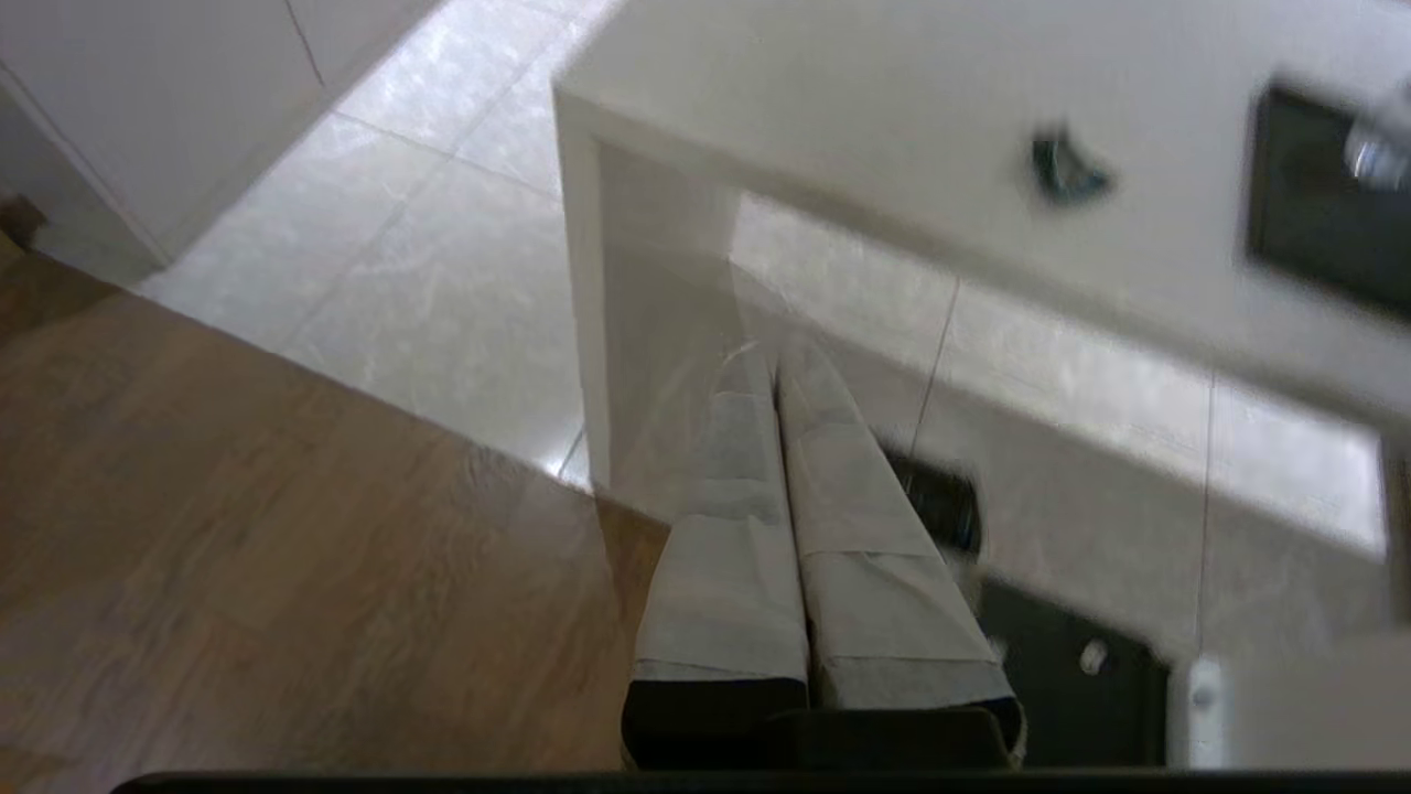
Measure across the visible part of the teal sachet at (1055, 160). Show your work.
Actual size ≈ 7.5 cm
Edge pixels: (1033, 134), (1089, 200)
Size in the image = √((1089 − 1033)² + (200 − 134)²) = 87 px
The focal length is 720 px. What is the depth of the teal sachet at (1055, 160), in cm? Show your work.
Depth = focal length × actual size / size in the image = 720 × 7.5 / 87 = 62.1 cm
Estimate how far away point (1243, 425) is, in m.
1.53
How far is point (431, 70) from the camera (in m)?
1.83
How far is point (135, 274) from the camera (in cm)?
150.4
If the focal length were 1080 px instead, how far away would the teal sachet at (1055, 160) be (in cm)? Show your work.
Depth = focal length × actual size / size in the image = 1080 × 7.5 / 87 = 93.1 cm
